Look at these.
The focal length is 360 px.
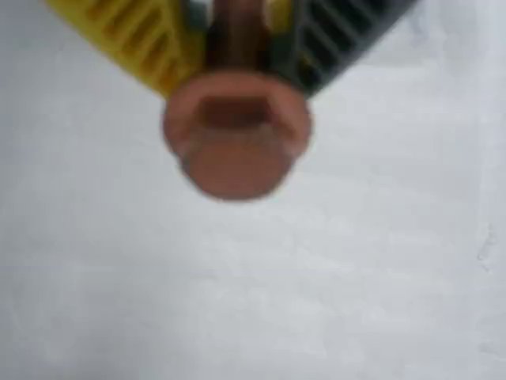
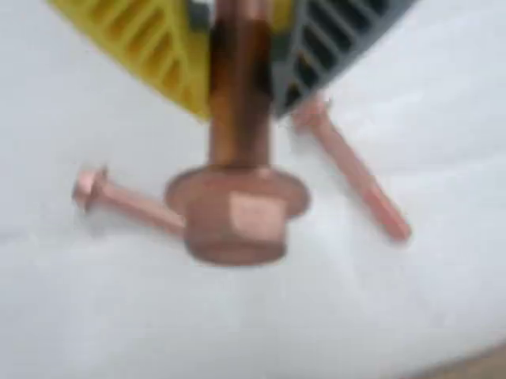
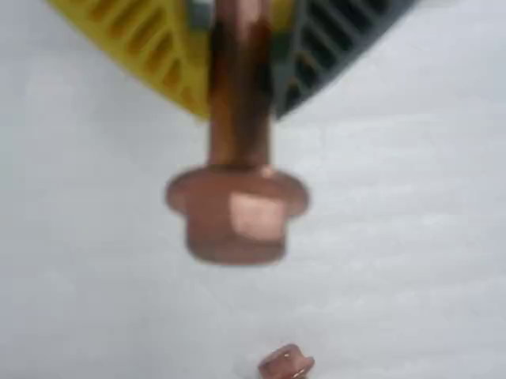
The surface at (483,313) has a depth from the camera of 0.271 meters.
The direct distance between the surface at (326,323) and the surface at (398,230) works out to 0.091 meters.
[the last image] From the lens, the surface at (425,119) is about 0.256 meters away.
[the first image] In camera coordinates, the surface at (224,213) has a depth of 0.241 meters.
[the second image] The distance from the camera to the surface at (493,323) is 0.276 meters.
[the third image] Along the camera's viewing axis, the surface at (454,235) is 0.265 meters out.
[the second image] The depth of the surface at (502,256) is 0.279 meters.
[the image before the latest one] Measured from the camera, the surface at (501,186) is 0.283 meters away.
